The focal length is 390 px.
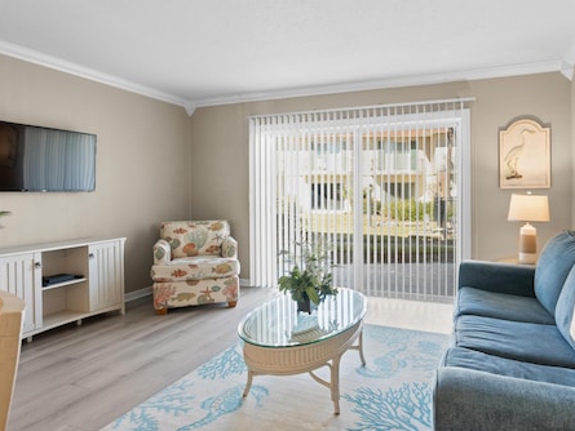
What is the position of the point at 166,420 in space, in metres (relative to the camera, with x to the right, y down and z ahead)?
(-0.64, 1.11, 2.25)

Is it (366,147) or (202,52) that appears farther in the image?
(366,147)

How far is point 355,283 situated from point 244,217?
1.70 metres

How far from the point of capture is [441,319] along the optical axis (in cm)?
368

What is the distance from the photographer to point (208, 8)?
2713 millimetres

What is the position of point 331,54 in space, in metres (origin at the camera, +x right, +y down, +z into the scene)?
(0.41, -1.47, 3.52)

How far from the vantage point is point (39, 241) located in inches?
155

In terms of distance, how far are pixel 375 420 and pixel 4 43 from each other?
4046 millimetres

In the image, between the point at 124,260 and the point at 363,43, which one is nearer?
the point at 363,43

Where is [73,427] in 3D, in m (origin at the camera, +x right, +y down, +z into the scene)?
(-1.12, 1.12, 2.25)

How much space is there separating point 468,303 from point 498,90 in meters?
2.45

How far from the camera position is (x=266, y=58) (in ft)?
12.1

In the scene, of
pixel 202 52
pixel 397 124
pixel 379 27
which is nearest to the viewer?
pixel 379 27

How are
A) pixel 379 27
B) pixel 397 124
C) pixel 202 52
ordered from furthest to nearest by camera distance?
pixel 397 124
pixel 202 52
pixel 379 27

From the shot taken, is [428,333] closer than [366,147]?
Yes

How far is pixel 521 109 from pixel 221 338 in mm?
3598

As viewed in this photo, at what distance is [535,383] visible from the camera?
3.93ft

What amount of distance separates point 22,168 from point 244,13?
93.2 inches

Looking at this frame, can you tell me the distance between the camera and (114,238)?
4.35 m

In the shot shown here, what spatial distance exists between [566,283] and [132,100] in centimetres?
461

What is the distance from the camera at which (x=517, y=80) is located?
3714 millimetres

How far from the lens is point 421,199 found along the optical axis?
4149mm

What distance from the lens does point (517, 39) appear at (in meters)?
3.04
